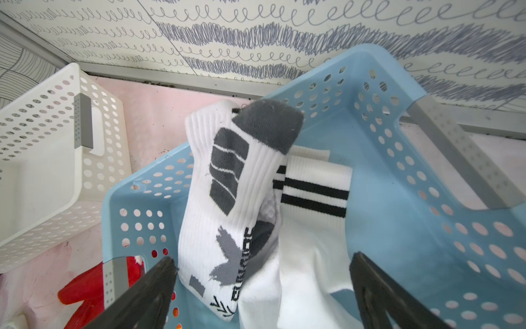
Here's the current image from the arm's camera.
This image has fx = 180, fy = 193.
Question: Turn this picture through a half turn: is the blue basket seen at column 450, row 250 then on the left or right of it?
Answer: Left.

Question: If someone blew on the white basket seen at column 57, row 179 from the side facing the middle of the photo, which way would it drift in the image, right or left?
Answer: Left.

